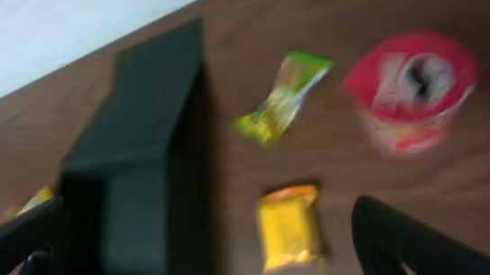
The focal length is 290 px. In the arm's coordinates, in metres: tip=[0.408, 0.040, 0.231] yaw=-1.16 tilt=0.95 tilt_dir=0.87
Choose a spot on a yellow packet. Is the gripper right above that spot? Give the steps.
Yellow packet: at (292, 244)
Spot straight below the gripper: (337, 228)
Offset right in the image ≈ -0.039 m
Offset up in the image ≈ -0.016 m
Image right, in the arm's axes = (cos(yaw), sin(yaw)) = (cos(-1.16), sin(-1.16)) = (0.399, -0.917)
Image up, in the arm's axes = (-sin(yaw), cos(yaw)) = (0.917, 0.399)
Move = offset right × image right + offset up × image up = -0.039 × (0.399, -0.917) + (-0.016) × (0.917, 0.399) = (-0.030, 0.029) m
Target = tip + move = (0.408, 0.040) + (-0.030, 0.029) = (0.378, 0.069) m
Distance to move = √((-0.030)² + 0.029²) = 0.042 m
Lined up (within 0.02 m)? 0.042 ≥ 0.02, so no
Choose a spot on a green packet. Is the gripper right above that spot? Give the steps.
Green packet: at (261, 125)
Spot straight below the gripper: (337, 228)
Offset right in the image ≈ -0.056 m
Offset up in the image ≈ 0.104 m
Image right, in the arm's axes = (cos(yaw), sin(yaw)) = (cos(-1.16), sin(-1.16)) = (0.399, -0.917)
Image up, in the arm's axes = (-sin(yaw), cos(yaw)) = (0.917, 0.399)
Move = offset right × image right + offset up × image up = -0.056 × (0.399, -0.917) + 0.104 × (0.917, 0.399) = (0.073, 0.093) m
Target = tip + move = (0.408, 0.040) + (0.073, 0.093) = (0.481, 0.133) m
Distance to move = √(0.073² + 0.093²) = 0.118 m
Lined up (within 0.02 m)? 0.118 ≥ 0.02, so no
